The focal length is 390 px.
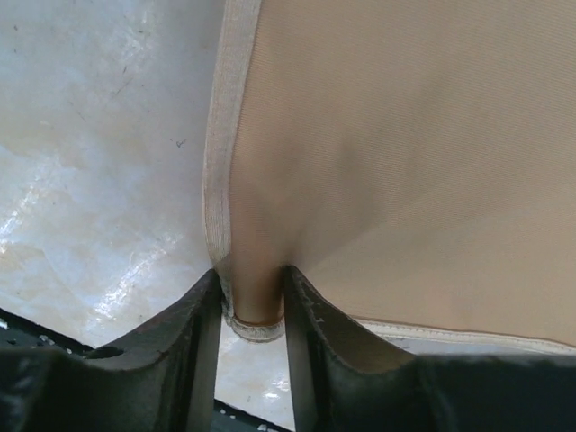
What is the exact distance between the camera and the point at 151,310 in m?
0.157

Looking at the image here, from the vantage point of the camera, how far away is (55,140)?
0.110 m

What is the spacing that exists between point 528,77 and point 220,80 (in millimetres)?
85

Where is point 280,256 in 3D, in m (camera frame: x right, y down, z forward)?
(-0.003, 0.015, 0.141)

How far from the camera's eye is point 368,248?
0.145 m

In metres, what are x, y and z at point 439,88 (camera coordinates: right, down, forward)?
(0.042, -0.035, 0.111)

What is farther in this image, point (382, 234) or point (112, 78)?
point (382, 234)

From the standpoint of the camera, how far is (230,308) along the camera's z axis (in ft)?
0.487

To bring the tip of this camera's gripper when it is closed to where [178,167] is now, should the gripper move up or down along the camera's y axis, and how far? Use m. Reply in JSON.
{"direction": "up", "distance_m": 0.036}

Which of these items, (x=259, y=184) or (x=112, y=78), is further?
(x=259, y=184)

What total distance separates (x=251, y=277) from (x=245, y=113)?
0.061m

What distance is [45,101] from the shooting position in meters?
0.103

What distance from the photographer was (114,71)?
3.94 inches

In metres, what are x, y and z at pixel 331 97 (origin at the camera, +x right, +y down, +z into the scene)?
(0.012, -0.033, 0.109)

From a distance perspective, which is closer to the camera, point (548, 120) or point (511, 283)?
point (548, 120)

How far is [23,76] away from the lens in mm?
98

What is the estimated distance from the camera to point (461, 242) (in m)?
0.147

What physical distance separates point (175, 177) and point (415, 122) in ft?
0.244

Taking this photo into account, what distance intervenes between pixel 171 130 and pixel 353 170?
0.186 ft

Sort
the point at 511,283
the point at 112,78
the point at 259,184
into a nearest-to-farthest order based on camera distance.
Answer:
the point at 112,78 → the point at 259,184 → the point at 511,283

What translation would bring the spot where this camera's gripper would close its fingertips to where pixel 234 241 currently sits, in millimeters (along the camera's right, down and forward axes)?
(-5, -13, -15)

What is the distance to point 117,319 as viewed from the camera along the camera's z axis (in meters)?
0.158

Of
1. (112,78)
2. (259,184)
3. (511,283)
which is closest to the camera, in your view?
(112,78)

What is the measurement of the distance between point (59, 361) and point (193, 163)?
92mm

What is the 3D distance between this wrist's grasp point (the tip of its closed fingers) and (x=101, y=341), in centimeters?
7.9

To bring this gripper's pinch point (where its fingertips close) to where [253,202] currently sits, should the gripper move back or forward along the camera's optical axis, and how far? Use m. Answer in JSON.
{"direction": "back", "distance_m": 0.022}

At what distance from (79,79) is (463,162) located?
0.115 meters
